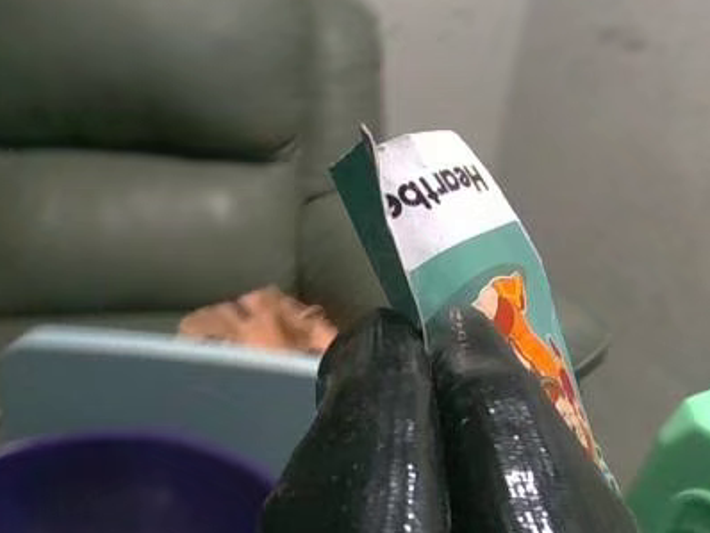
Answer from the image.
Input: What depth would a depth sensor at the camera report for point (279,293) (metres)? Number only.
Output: 1.13
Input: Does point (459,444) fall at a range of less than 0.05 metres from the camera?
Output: Nope
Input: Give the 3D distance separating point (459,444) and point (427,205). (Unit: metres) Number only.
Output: 0.05
